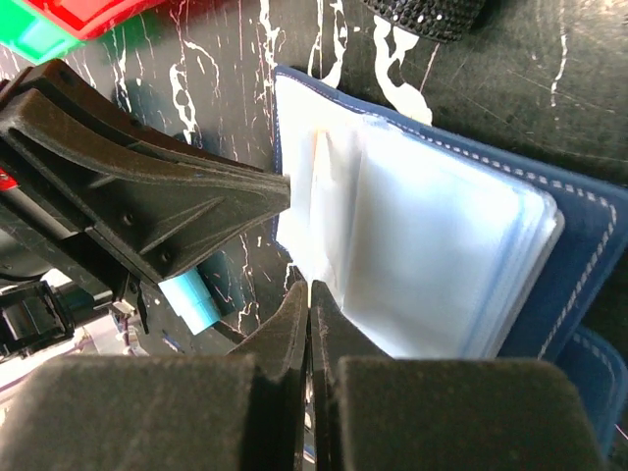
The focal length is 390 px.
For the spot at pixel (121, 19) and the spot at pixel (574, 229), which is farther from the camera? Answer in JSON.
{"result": "spot at pixel (121, 19)"}
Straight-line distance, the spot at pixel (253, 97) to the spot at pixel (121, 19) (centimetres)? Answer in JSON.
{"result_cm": 10.1}
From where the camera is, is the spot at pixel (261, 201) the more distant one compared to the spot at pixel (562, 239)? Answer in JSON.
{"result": true}
